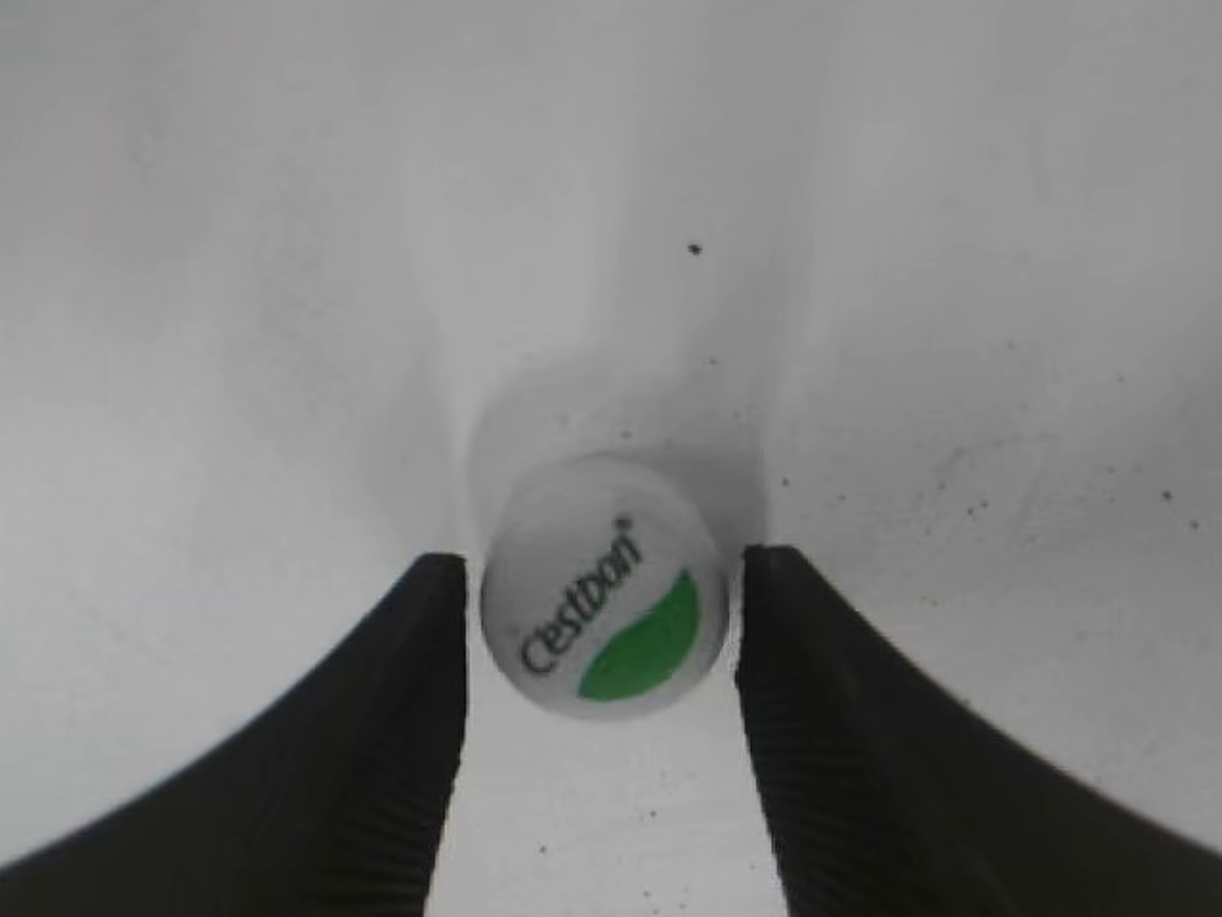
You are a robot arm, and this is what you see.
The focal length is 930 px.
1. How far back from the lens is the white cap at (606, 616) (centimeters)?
10.9 cm.
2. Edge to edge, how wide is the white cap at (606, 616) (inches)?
1.2 in.
